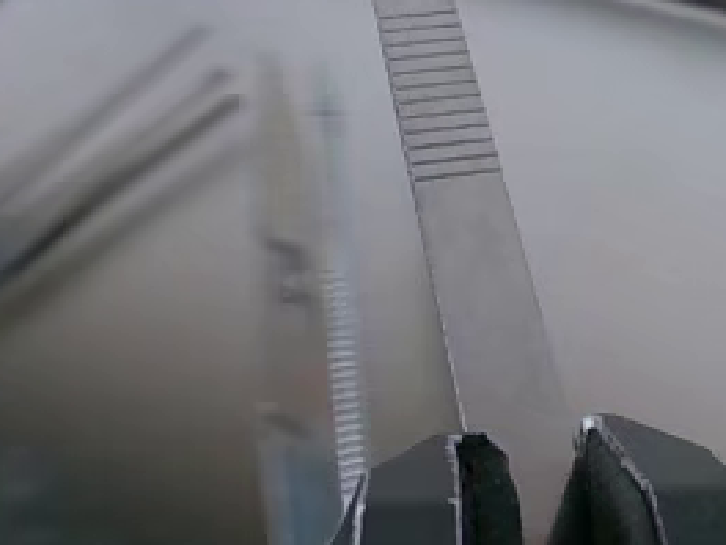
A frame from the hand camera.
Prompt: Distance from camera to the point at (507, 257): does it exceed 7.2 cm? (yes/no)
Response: Yes

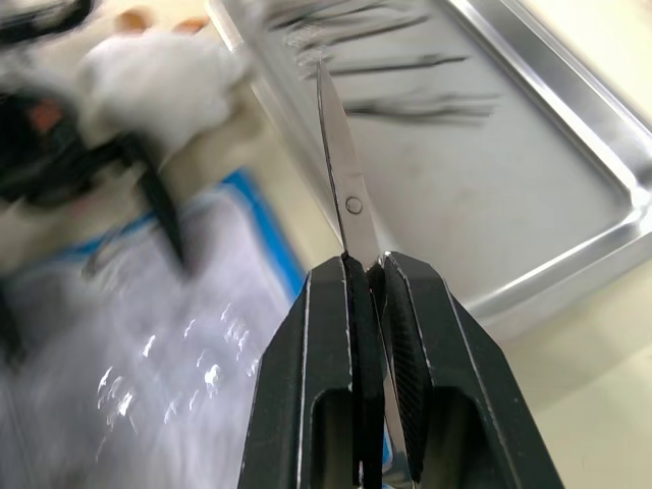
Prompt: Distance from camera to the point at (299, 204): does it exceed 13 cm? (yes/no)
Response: Yes

